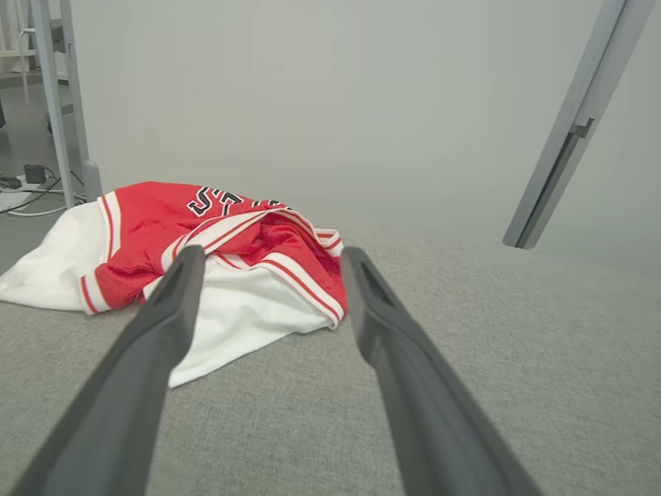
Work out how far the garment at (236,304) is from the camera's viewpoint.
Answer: Roughly 25.1cm
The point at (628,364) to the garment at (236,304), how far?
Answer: Roughly 30.6cm
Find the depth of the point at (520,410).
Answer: Roughly 24.6cm
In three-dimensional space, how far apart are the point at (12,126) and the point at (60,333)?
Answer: Roughly 230.2cm
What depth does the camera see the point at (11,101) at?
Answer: Roughly 213.0cm
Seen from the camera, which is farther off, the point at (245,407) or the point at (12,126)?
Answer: The point at (12,126)
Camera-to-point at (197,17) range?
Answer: Roughly 64.8cm
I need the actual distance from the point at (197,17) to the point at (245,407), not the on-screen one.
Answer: Roughly 72.8cm
